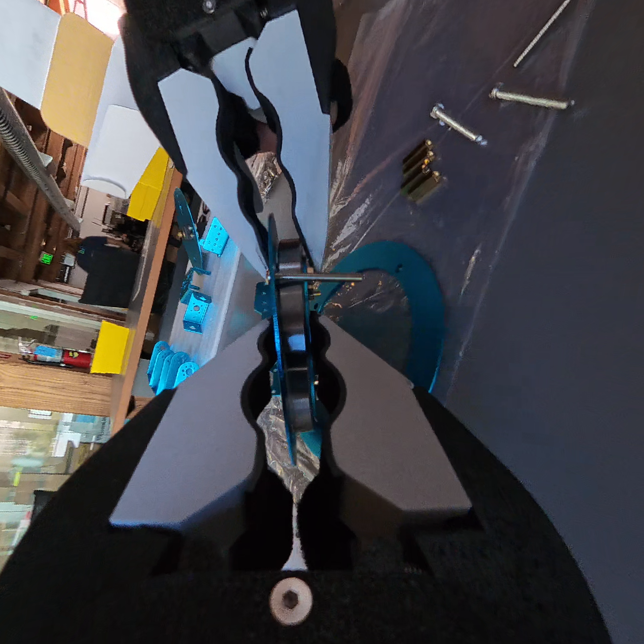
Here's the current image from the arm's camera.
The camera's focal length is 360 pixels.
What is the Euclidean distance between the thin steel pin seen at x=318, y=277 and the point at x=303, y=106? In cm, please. 7.7 cm or so.
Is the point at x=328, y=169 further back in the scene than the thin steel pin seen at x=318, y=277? yes
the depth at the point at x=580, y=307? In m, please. Looks like 0.111 m.
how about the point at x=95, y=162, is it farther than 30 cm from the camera yes
